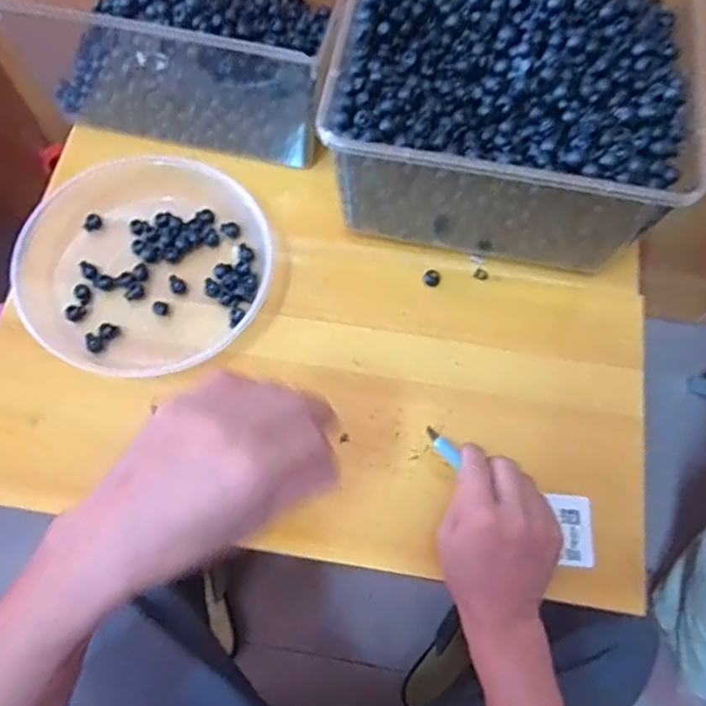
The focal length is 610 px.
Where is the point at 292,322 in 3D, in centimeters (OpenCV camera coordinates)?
(-6.0, -2.7, 59.4)

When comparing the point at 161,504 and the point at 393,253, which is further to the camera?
the point at 393,253

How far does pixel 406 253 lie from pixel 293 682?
68.4 centimetres

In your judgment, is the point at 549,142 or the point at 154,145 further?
the point at 154,145

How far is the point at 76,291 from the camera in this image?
1.887 feet

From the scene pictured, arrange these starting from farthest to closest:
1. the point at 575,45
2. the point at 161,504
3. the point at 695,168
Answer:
the point at 575,45 → the point at 695,168 → the point at 161,504

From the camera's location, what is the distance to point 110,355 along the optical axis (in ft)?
1.816

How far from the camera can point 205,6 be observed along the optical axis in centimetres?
61.9

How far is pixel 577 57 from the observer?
0.549m

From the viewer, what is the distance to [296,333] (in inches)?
23.20

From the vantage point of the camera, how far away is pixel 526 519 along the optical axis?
44.4cm

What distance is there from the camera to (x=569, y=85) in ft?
1.753

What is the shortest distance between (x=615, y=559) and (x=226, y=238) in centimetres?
46.0

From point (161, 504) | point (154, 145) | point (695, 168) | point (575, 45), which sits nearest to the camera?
point (161, 504)

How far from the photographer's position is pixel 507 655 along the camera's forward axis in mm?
433

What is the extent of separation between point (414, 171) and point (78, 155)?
0.382m

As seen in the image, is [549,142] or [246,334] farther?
[246,334]

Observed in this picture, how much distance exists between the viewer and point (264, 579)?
3.052ft

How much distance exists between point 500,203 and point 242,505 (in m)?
0.356

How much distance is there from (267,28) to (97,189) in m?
0.232

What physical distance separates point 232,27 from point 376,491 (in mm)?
464

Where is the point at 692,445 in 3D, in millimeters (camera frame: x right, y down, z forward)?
(581, 163, 1062)

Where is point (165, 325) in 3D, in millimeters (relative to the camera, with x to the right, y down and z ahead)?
(-177, -24, 573)
